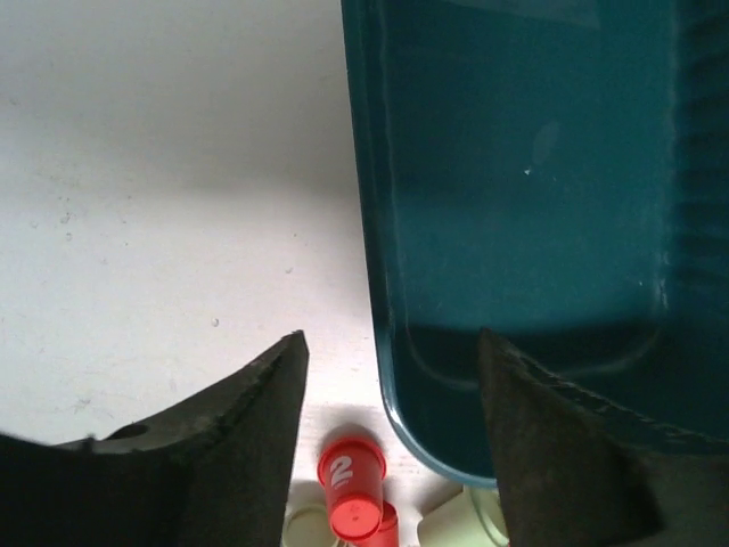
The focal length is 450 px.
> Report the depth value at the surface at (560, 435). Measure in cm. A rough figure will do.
9 cm or so.
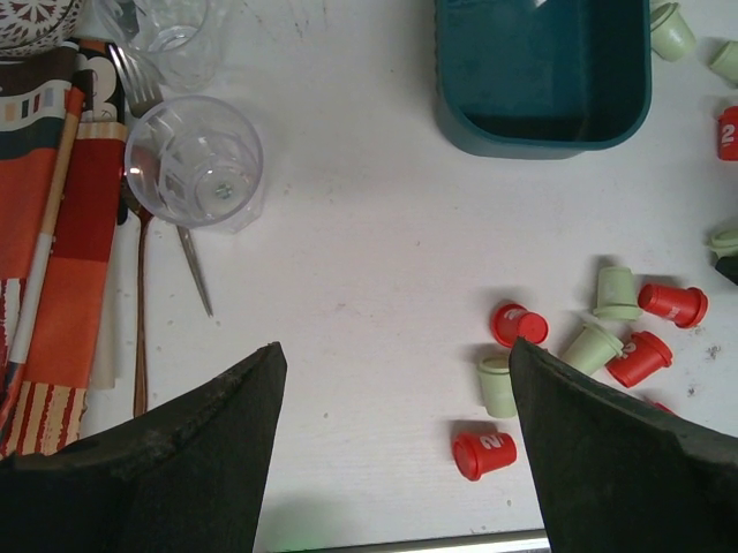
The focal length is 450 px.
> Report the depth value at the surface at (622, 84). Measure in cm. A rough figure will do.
36 cm or so.
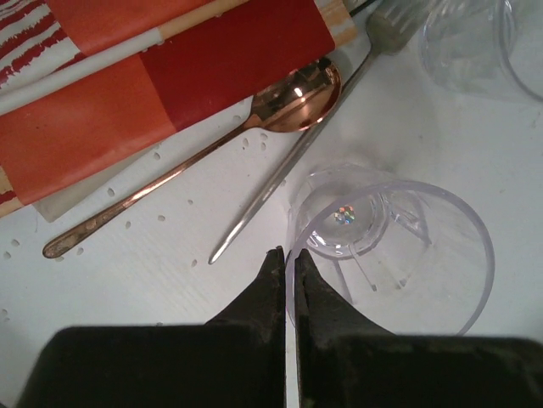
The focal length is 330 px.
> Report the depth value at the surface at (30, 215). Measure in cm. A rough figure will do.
21 cm or so.
